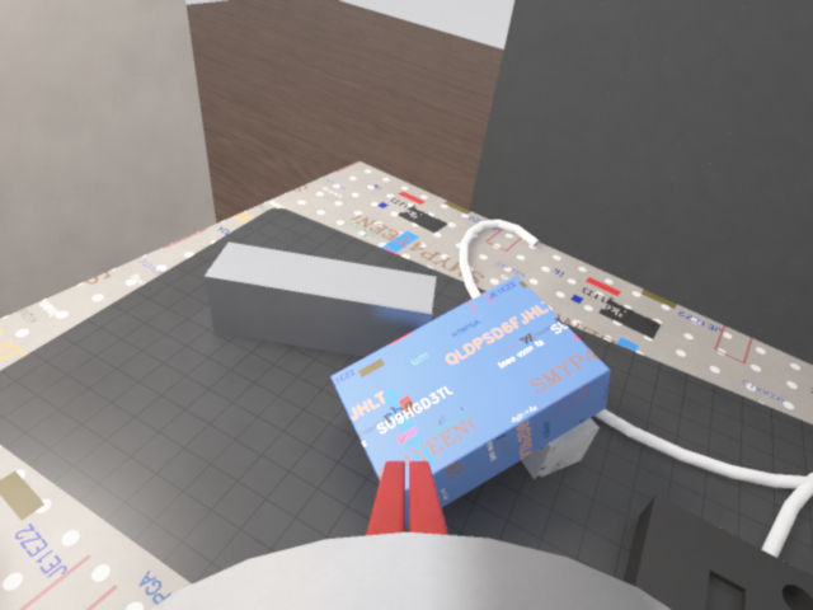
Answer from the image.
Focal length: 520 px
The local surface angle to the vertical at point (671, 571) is 90 degrees.
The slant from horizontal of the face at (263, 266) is 0 degrees.
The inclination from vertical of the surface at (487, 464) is 0 degrees.
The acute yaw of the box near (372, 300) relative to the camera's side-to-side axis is 7 degrees.
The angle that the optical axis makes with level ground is 40 degrees.
